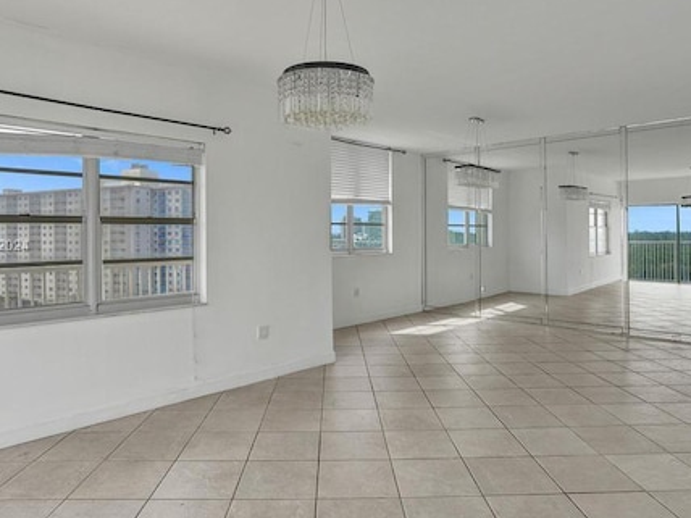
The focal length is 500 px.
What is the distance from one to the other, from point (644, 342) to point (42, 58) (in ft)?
20.8

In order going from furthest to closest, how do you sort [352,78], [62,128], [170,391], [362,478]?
1. [170,391]
2. [62,128]
3. [362,478]
4. [352,78]

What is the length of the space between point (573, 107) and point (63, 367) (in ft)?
16.8

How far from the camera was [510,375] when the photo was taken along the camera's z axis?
4.51m

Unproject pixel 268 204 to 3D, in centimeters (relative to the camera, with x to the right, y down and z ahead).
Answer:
(-66, -48, 431)

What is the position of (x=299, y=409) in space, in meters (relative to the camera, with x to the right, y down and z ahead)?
(-0.33, 1.08, 3.63)

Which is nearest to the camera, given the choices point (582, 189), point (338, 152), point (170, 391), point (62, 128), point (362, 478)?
point (362, 478)

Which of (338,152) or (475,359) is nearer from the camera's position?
(475,359)

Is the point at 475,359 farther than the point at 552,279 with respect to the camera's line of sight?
No

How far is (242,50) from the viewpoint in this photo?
344 centimetres

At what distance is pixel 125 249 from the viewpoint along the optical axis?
11.8 ft

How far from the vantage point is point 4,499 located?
7.84 ft

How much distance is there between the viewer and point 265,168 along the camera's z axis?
427 cm

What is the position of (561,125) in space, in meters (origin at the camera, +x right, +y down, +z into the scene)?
(2.56, -1.60, 5.99)

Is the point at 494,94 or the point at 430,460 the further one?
the point at 494,94

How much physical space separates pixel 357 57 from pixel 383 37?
0.37m

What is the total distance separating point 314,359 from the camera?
15.5ft

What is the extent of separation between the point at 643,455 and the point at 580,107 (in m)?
3.59

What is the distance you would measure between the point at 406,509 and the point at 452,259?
637 centimetres

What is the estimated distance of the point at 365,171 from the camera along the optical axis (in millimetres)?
6749

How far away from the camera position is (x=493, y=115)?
5.49m

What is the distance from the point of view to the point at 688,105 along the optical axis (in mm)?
5092

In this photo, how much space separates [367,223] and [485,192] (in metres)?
2.95
